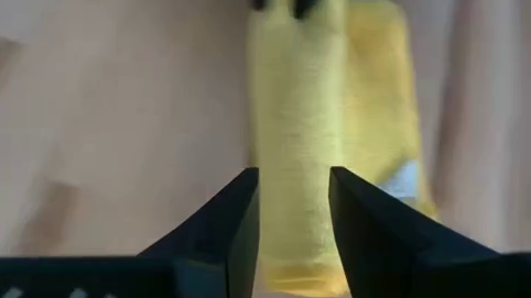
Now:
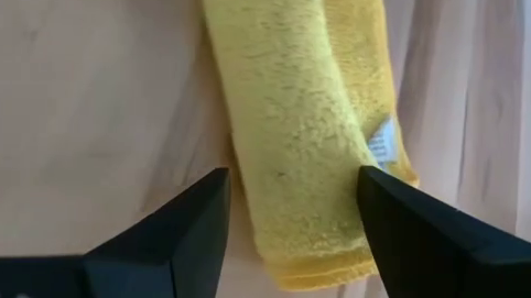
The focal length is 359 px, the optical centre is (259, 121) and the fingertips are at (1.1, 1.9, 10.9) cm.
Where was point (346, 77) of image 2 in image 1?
[371, 126]
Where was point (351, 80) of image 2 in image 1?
[377, 129]
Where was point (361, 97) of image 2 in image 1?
[385, 142]
